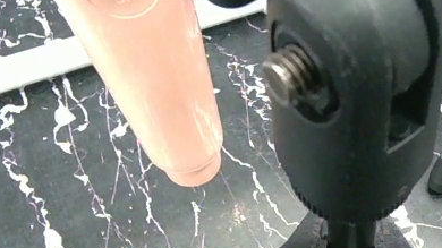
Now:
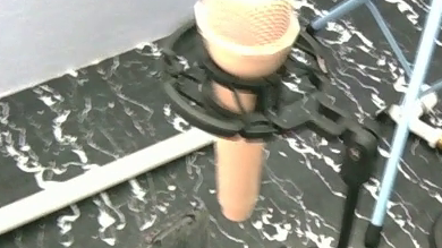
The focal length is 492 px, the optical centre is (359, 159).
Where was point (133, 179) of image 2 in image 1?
hidden
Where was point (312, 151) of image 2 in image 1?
hidden
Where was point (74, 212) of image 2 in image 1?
[22, 100]
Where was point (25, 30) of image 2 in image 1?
out of view
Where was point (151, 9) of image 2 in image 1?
out of view
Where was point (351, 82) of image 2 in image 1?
out of view
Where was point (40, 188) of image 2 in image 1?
out of view
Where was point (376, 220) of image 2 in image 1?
out of view
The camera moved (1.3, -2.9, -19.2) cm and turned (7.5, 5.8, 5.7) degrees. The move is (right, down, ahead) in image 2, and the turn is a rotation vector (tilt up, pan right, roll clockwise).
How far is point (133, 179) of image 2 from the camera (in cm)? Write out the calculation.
Same point in image 1: hidden, so can't triangulate
Depth by eye: about 59.5 cm
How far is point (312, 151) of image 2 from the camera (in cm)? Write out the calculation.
Same point in image 1: hidden, so can't triangulate
Depth by eye: about 65.3 cm
